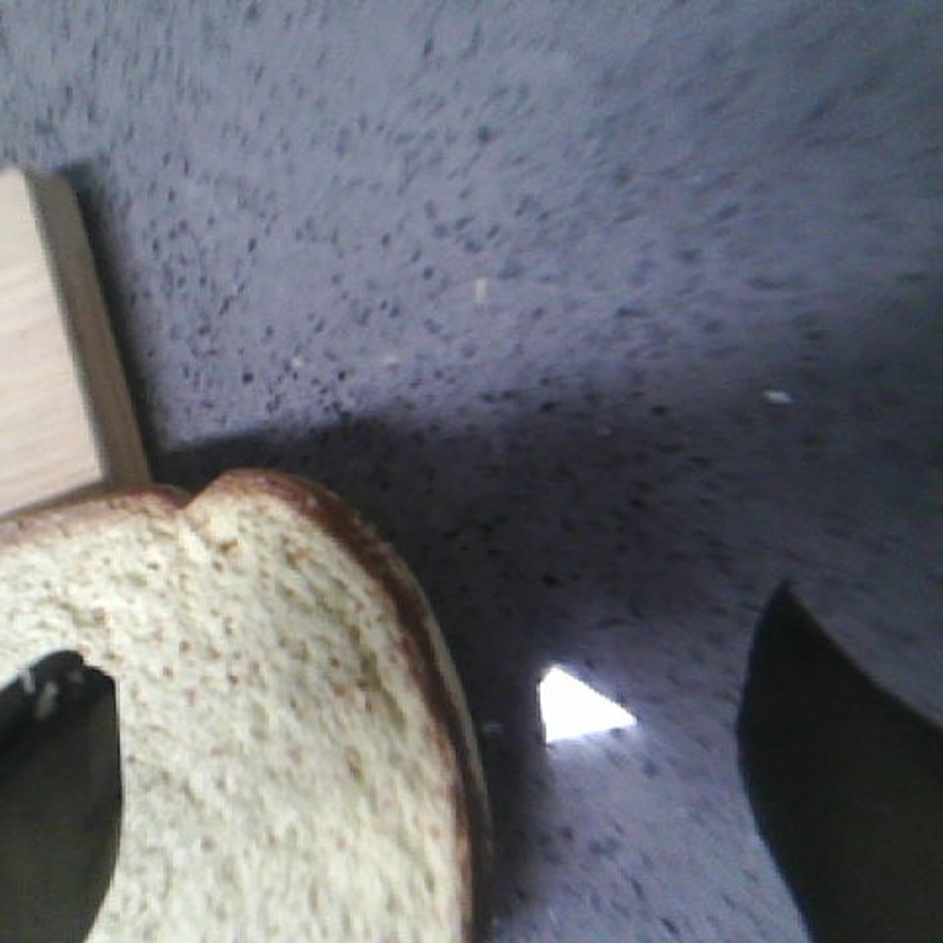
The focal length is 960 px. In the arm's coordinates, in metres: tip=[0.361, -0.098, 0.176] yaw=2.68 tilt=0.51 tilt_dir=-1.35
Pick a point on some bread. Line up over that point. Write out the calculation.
Bread: at (305, 804)
Spot straight below the gripper: (541, 631)
Gap right in the picture ≈ -0.034 m
Gap up in the picture ≈ -0.025 m
Picture right, in the arm's axes = (cos(yaw), sin(yaw)) = (cos(2.68), sin(2.68)) = (-0.895, 0.445)
Picture up, in the arm's axes = (-sin(yaw), cos(yaw)) = (-0.445, -0.895)
Move = gap right * picture right + gap up * picture up = -0.034 * (-0.895, 0.445) + (-0.025) * (-0.445, -0.895) = (0.042, 0.007) m
Target = tip + move = (0.361, -0.098) + (0.042, 0.007) = (0.403, -0.091) m
Distance to move = sqrt(0.042^2 + 0.007^2) = 0.043 m
Lined up to begin with (within 0.02 m)? 0.043 >= 0.02, so no
